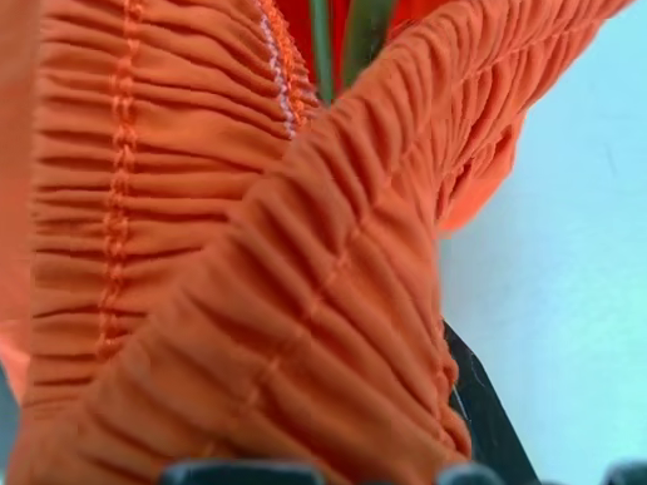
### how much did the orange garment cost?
Can't tell from the photo.

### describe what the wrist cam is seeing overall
A close-up of bunched orange fabric with gathered, elastic-looking bands and visible stitching fills most of the view. Behind it on the right is a pale bluish surface with a dark strip near the bottom. Dark gripper-like tips poke in along the bottom edge.

### I'd like the distance from the camera to the gathered waistband @ column 286, row 252. Roughly is fine.
Its depth is about 91 millimeters.

